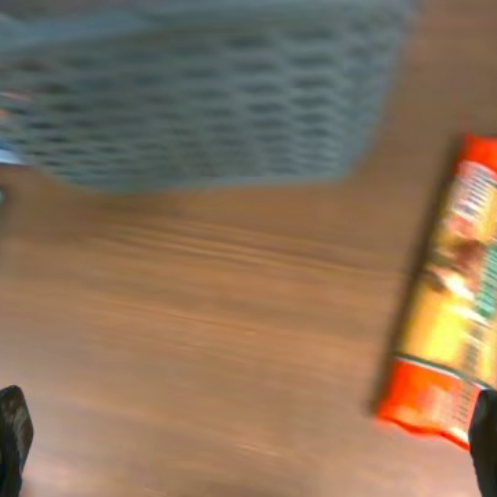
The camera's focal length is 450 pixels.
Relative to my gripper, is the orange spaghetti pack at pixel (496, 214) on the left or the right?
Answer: right
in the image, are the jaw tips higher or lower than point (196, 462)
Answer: higher
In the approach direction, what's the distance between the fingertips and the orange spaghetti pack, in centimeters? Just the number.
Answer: 31.4
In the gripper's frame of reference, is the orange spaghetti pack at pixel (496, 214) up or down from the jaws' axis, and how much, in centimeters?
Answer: 7.1 down
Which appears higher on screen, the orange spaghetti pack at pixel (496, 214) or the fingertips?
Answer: the orange spaghetti pack at pixel (496, 214)
